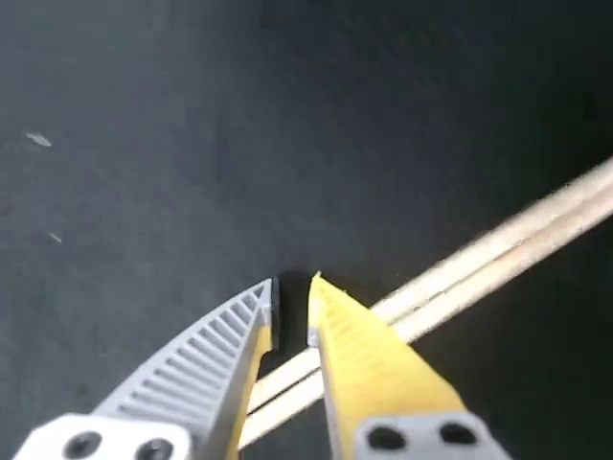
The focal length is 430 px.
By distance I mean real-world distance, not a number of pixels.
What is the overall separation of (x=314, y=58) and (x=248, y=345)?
92 mm

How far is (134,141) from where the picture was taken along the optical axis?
0.481ft

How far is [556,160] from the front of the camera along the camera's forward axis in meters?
0.138

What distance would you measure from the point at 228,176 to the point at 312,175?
28 mm

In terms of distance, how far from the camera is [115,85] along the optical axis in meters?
0.146

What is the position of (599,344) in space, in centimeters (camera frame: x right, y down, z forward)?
(9.2, 3.6, 13.6)

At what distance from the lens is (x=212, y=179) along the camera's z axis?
0.478ft

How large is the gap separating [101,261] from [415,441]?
0.121 meters

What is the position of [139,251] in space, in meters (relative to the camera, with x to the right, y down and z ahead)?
(-0.057, 0.008, 0.149)

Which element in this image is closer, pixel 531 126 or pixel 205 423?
pixel 205 423

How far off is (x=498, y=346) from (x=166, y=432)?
107 millimetres

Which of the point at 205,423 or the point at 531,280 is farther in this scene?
the point at 531,280

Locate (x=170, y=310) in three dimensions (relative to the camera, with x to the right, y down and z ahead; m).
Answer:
(-0.047, 0.028, 0.150)

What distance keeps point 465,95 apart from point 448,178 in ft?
0.088

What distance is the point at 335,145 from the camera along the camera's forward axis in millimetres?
142

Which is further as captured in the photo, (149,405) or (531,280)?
(531,280)

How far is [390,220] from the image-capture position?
0.143 metres

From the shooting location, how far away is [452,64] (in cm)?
13.8

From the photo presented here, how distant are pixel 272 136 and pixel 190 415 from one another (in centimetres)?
9.1

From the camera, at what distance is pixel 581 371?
5.40 inches

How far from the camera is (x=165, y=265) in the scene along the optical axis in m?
0.149
